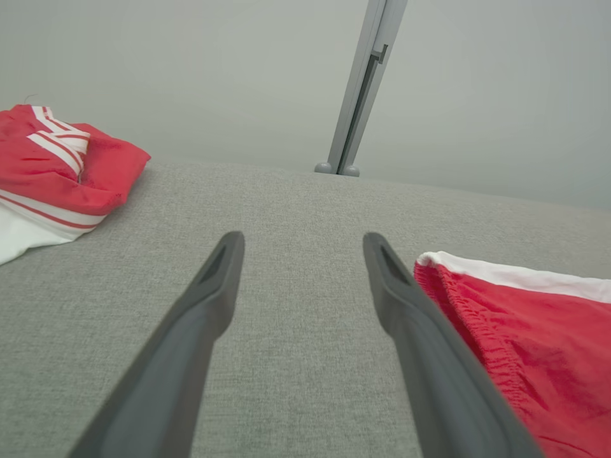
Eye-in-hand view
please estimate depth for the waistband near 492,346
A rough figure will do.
18 cm
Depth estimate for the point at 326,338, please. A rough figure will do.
22 cm
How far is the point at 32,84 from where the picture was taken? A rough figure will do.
56 cm
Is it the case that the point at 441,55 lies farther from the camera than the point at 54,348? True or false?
true
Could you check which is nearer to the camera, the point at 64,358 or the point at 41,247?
the point at 64,358
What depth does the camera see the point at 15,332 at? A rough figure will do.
19 cm
